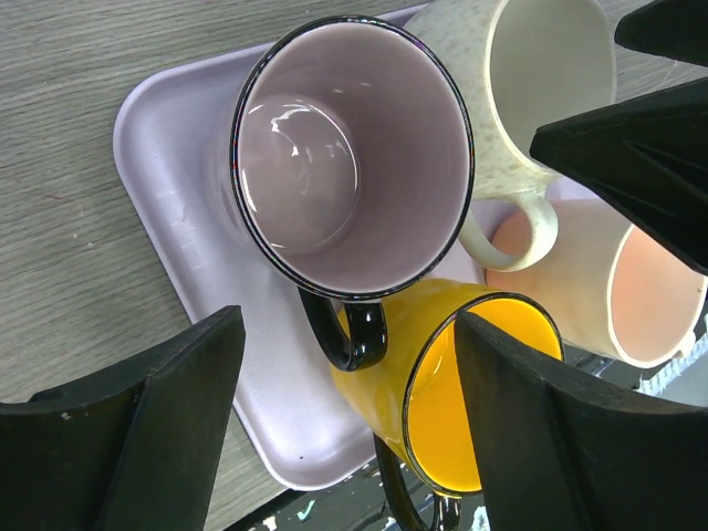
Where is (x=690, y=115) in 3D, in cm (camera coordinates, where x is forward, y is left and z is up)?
(12.6, -9.8, 4.5)

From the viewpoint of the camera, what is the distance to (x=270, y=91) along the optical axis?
192 mm

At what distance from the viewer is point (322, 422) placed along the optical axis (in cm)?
24.2

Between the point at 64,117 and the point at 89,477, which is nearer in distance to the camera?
the point at 89,477

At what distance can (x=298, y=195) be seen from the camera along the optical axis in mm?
212

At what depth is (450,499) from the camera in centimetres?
18.5

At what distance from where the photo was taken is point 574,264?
0.22 meters

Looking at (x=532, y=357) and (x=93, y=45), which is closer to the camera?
(x=532, y=357)

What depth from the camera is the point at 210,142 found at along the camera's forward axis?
191 mm

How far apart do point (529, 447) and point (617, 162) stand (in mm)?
115

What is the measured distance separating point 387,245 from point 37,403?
0.435 feet

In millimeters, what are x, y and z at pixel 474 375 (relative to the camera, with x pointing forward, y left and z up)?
(124, -34, -31)

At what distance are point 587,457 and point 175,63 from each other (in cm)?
20.6

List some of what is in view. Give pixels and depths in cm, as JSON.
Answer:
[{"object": "purple cup", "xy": [349, 166], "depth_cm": 22.0}]

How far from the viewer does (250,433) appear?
21.5cm

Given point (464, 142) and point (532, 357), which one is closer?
point (532, 357)

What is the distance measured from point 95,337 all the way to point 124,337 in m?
0.01

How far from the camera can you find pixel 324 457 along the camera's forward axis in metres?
0.24
